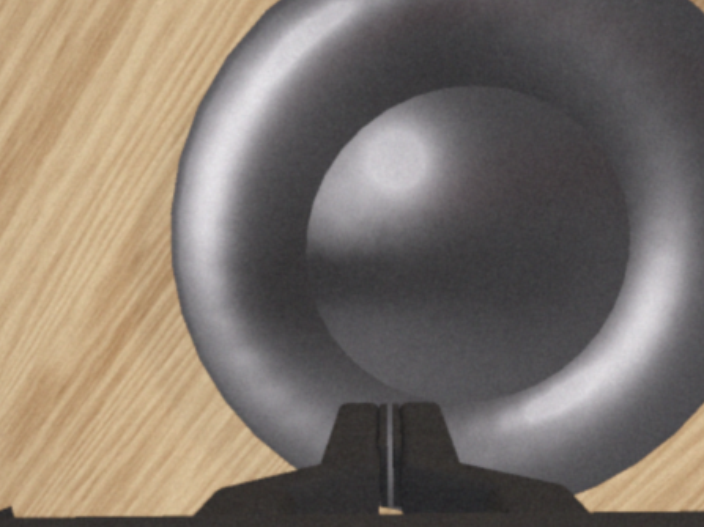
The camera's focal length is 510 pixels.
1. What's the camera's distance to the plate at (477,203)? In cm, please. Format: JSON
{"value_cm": 17.4}
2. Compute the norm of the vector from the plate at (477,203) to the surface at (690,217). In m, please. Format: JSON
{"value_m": 0.071}
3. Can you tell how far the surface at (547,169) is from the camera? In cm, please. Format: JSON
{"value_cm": 17.0}
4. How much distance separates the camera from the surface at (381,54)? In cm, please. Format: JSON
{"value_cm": 15.9}
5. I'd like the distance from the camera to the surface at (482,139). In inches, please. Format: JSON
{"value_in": 6.6}
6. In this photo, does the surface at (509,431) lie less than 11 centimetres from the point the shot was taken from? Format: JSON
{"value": false}
